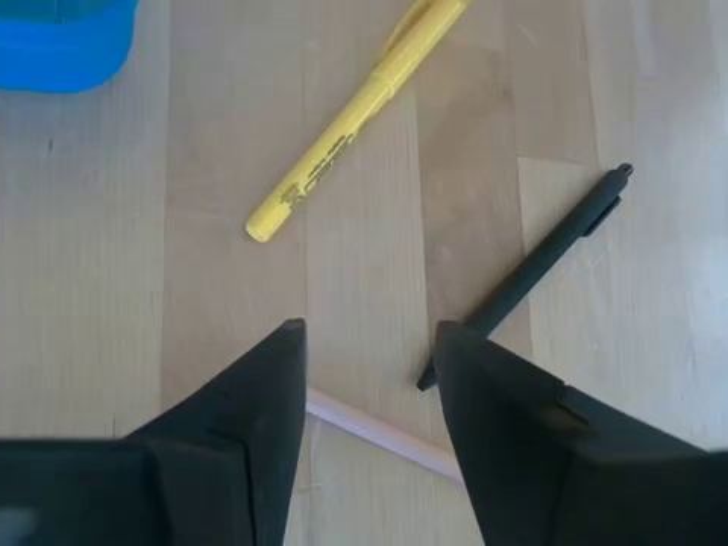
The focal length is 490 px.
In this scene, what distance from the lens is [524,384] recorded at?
7.9 centimetres

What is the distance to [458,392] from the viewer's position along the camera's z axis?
92 mm

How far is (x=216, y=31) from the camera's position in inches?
6.46

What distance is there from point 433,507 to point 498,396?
111 mm

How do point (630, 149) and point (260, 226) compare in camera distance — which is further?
point (630, 149)

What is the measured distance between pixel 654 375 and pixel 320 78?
188mm

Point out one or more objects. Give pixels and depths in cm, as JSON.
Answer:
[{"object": "yellow pen", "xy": [352, 128], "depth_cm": 17.2}, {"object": "black pen", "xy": [527, 281], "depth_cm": 19.7}, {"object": "thin pale stick", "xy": [382, 433], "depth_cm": 16.5}]

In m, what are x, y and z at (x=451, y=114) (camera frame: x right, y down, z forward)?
(0.034, -0.063, 0.201)

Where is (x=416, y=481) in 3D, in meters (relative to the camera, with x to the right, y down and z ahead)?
(0.017, 0.071, 0.168)

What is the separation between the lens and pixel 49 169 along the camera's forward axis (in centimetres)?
13.5

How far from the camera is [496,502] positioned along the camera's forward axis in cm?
7.9

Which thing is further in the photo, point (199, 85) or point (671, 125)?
point (671, 125)

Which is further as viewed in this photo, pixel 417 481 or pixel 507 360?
pixel 417 481

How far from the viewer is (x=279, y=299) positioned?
0.520 feet

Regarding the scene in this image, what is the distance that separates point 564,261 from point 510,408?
0.15m

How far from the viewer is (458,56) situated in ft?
0.68

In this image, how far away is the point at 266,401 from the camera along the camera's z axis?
77 mm

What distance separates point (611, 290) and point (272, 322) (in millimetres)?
151
